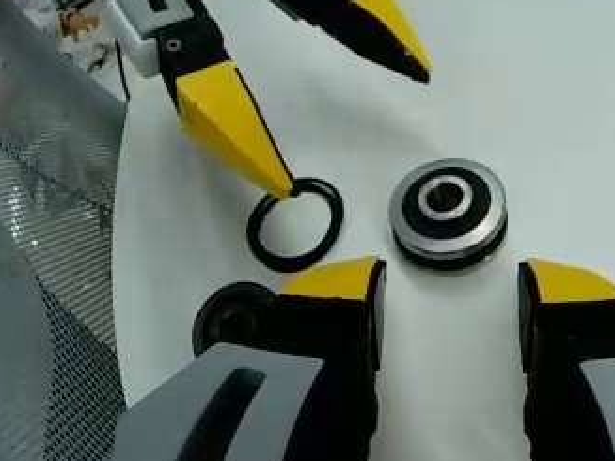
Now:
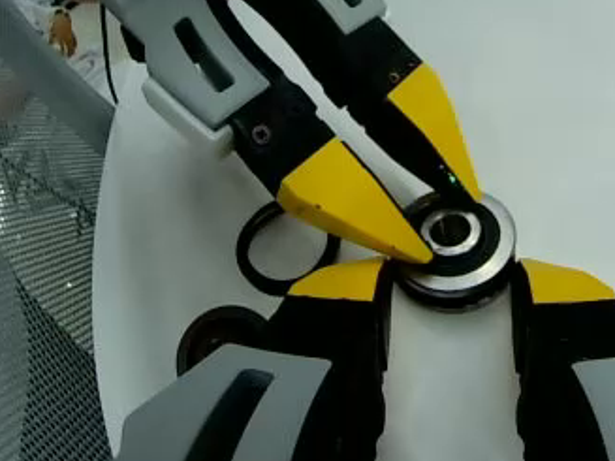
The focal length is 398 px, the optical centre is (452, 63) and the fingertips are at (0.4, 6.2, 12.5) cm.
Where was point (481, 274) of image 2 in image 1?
[475, 236]
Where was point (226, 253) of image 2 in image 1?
[238, 233]
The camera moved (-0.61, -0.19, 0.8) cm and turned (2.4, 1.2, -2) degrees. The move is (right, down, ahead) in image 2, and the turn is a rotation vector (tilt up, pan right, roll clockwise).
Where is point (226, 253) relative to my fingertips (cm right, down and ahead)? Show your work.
In image 1: (238, 233)
Lens distortion: too large to triangulate
Depth: about 13.5 cm
Right of the camera: about -9.6 cm
Down from the camera: about 8.1 cm
Offset = (right, down, depth) - fingertips = (-9.6, 8.1, 13.5) - (0.4, 6.2, 12.5) = (-10.0, 1.9, 1.0) cm
Would the fingertips close on that exact spot? no
